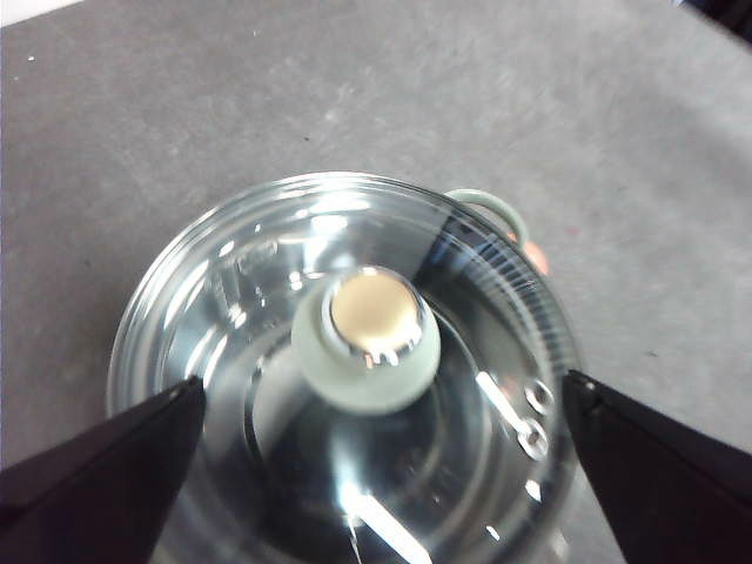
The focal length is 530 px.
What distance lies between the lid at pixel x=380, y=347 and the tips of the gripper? 95 mm
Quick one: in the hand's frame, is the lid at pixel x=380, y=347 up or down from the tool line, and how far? down: 34 mm
